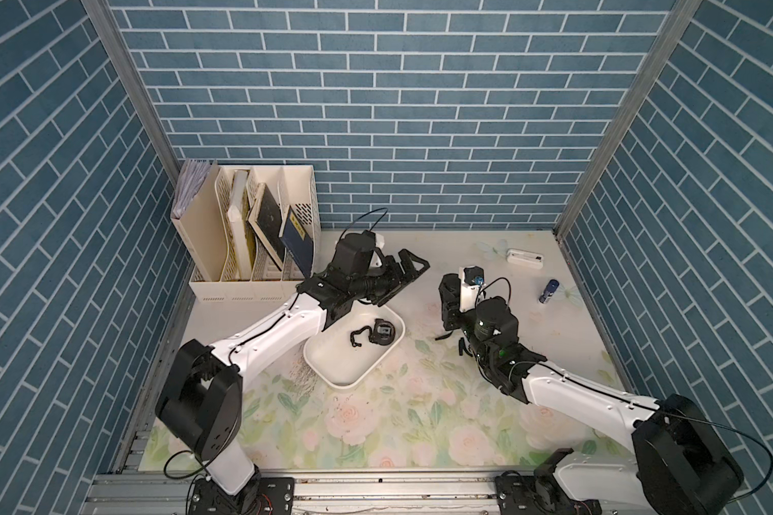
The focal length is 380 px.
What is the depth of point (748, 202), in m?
0.66
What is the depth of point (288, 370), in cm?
93.1
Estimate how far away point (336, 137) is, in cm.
101.1
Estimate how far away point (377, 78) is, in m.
0.89
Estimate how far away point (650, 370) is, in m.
0.89
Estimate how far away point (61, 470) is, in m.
0.69
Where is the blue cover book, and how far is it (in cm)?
(299, 245), 105.1 cm
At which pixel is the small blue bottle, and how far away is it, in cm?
(553, 285), 99.2 cm
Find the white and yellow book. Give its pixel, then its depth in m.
(238, 213), 0.895 m
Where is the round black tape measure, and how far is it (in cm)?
(383, 332), 95.7 cm
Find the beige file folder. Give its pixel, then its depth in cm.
(196, 212), 87.8 cm
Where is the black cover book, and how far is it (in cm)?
(265, 219), 101.3 cm
